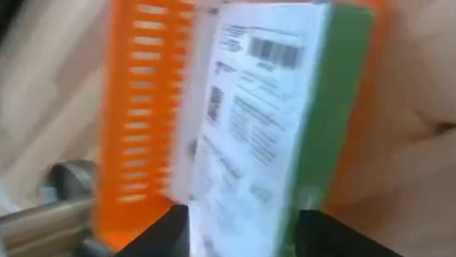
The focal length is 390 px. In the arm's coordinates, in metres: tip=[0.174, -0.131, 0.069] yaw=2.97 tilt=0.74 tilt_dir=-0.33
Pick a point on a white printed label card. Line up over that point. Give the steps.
White printed label card: pixel (256, 117)
Spot straight below the gripper: (263, 213)
Error right in the picture ≈ -0.012 m
Error up in the picture ≈ 0.025 m
Picture right, in the arm's axes = (cos(yaw), sin(yaw)) = (cos(2.97), sin(2.97)) = (-0.985, 0.171)
Picture up, in the arm's axes = (-sin(yaw), cos(yaw)) = (-0.171, -0.985)
Move = error right · picture right + error up · picture up = -0.012 · (-0.985, 0.171) + 0.025 · (-0.171, -0.985) = (0.008, -0.027) m
New position = tip + move = (0.174, -0.131) + (0.008, -0.027) = (0.182, -0.158) m
Length of the move = √(0.008² + (-0.027)²) = 0.028 m
Lined up before the move (within 0.02 m)? 0.028 ≥ 0.02, so no
